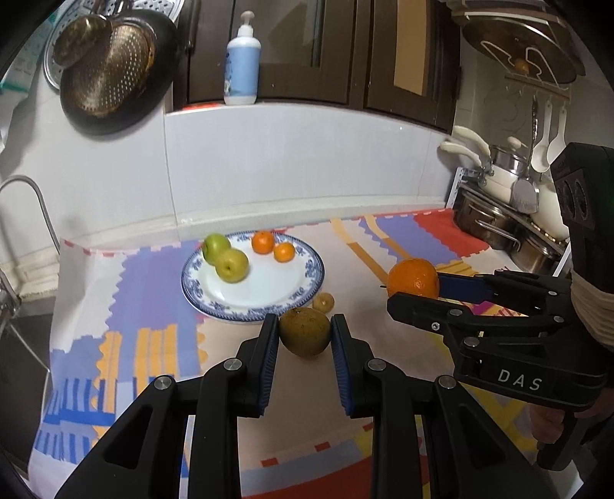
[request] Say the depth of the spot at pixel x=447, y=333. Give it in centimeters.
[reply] Approx. 9.7 centimeters
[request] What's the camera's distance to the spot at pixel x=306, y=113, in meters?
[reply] Approx. 0.363 meters
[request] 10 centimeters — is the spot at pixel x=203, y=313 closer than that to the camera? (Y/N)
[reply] N
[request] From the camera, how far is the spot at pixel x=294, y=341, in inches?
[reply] Approx. 4.2 inches
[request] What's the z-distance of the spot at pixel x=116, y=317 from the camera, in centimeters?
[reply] Approx. 25.5 centimeters
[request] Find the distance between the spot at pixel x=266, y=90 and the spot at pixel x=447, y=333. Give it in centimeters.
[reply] Approx. 48.0 centimeters
